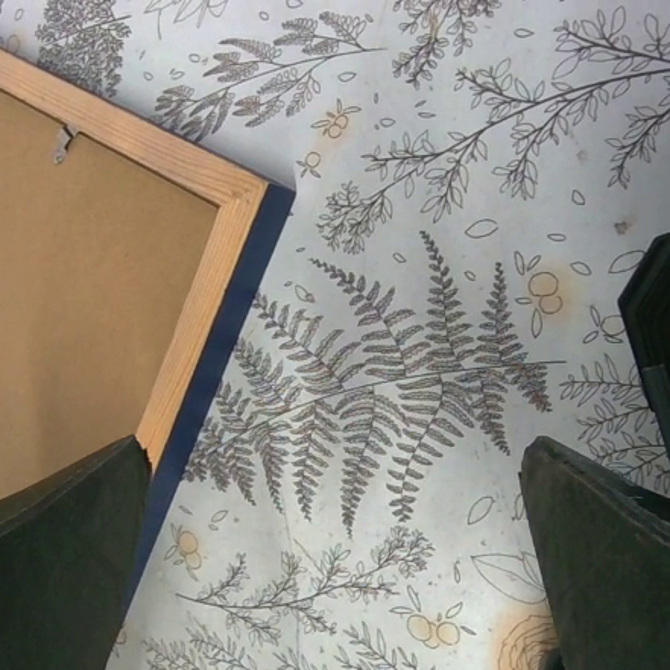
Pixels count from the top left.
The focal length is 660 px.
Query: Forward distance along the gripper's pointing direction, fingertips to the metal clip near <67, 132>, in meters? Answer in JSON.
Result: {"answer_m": 0.182}
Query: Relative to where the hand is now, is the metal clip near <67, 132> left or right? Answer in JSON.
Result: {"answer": "left"}
